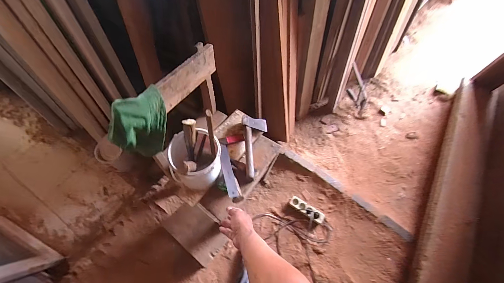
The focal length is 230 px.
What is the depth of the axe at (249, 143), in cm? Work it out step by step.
Opposite edges: (247, 115), (252, 179)
Physical size ≈ 28.4 cm
Apparent size = √((252 − 247)² + (179 − 115)²) = 64 px
Distance = focal length × physical size ÷ apparent size = 230 × 28.4 ÷ 64 = 102.1 cm
